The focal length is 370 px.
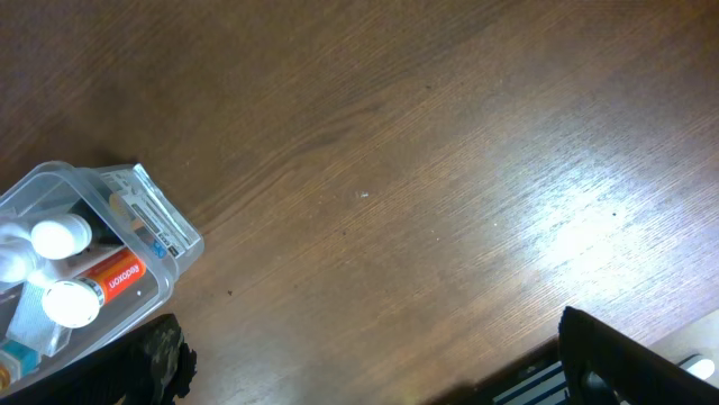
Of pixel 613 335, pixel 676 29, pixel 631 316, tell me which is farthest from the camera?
pixel 631 316

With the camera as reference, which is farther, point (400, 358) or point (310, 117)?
point (400, 358)

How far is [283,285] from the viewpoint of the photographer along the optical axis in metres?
0.39

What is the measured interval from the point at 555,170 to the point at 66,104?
473 millimetres

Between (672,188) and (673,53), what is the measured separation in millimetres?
126

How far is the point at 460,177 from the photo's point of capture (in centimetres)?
35.4

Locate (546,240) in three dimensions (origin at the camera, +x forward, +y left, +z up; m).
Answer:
(0.368, -0.193, -0.040)

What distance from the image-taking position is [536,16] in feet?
1.05

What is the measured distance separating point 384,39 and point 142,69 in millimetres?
226

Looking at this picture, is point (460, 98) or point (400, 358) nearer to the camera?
point (460, 98)

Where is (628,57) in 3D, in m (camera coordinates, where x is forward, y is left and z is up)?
(0.326, -0.246, 0.129)

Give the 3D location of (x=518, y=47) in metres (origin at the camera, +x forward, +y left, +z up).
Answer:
(0.326, -0.146, 0.138)

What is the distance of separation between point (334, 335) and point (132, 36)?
13.95 inches

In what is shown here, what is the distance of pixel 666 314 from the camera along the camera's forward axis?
38.5 cm

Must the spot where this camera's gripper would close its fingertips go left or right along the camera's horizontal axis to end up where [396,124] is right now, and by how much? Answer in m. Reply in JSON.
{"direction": "right", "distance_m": 0.038}

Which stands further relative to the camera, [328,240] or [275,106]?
[328,240]

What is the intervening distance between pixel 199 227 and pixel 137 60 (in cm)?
16.7

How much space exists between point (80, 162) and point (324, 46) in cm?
26.6

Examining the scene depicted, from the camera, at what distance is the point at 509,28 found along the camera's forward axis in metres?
0.32

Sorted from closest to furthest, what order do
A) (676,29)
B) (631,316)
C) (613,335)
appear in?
(613,335) → (676,29) → (631,316)

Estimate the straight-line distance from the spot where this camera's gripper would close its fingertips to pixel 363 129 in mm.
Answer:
271

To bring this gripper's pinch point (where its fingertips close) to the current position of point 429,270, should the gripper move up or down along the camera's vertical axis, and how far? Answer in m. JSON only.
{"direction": "down", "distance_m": 0.037}

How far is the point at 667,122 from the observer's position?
33.8 centimetres

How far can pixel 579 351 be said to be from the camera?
0.260ft

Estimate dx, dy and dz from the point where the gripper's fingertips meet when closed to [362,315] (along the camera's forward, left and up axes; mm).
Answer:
(297, -7, -88)

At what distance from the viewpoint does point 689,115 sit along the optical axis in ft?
1.10

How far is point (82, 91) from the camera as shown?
0.34 meters
